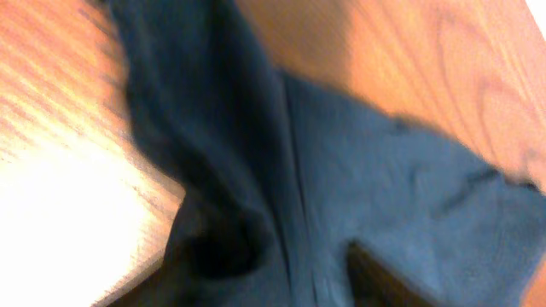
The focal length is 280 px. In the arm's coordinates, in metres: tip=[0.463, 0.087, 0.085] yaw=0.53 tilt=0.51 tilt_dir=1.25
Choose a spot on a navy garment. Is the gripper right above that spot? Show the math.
Navy garment: pixel (310, 176)
Where the gripper would land: (218, 189)
Gap right in the picture ≈ 0.069 m
Gap up in the picture ≈ 0.003 m
Picture right, in the arm's axes = (cos(yaw), sin(yaw)) = (cos(0.53), sin(0.53)) = (0.863, 0.506)
Picture up, in the arm's axes = (-sin(yaw), cos(yaw)) = (-0.506, 0.863)
Move = gap right × picture right + gap up × picture up = 0.069 × (0.863, 0.506) + 0.003 × (-0.506, 0.863) = (0.058, 0.038) m
Goal = tip + move = (0.463, 0.087) + (0.058, 0.038) = (0.521, 0.125) m
Distance to move = √(0.058² + 0.038²) = 0.069 m
Lined up (within 0.02 m)? 0.069 ≥ 0.02, so no
